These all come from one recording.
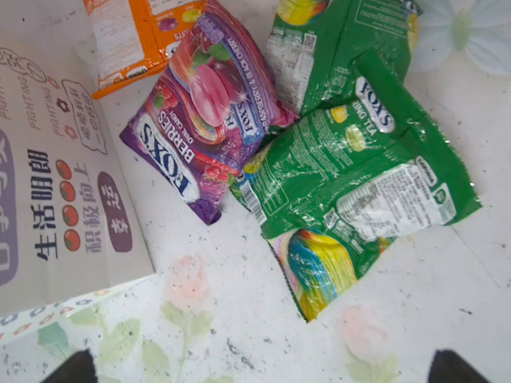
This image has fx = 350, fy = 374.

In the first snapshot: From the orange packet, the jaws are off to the right as seen in the photo.
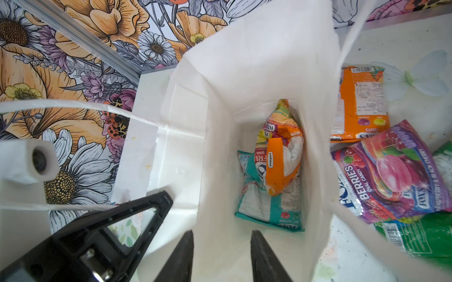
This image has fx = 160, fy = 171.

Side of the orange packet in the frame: right.
